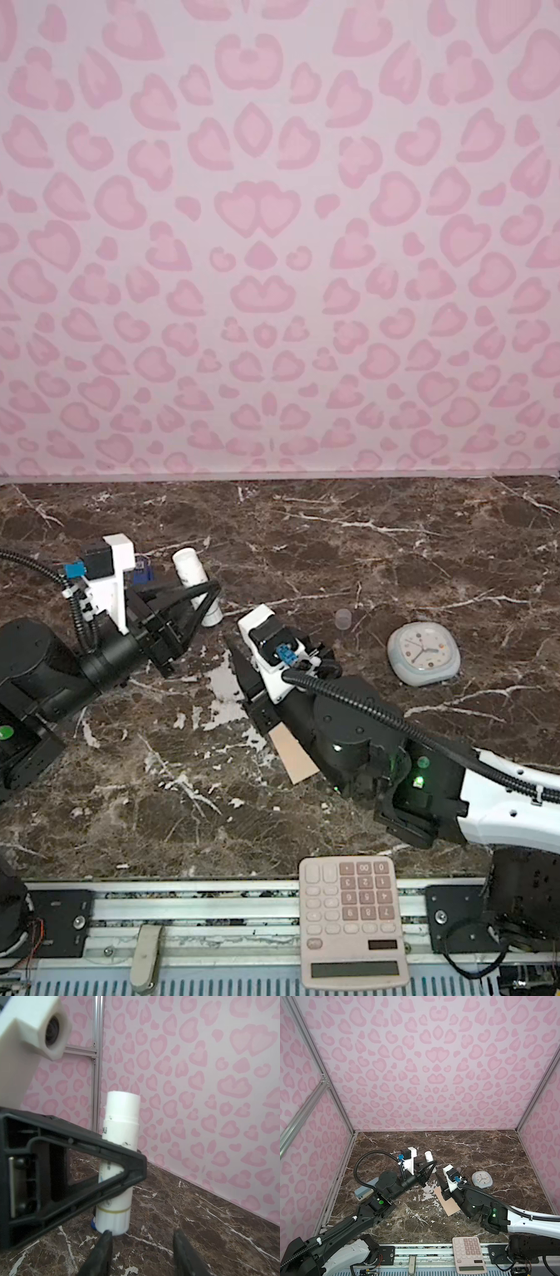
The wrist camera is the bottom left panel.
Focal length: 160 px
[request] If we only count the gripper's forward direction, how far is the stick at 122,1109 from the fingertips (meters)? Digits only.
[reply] 0.036
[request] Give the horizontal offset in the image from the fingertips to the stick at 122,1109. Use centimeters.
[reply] left: 1.2
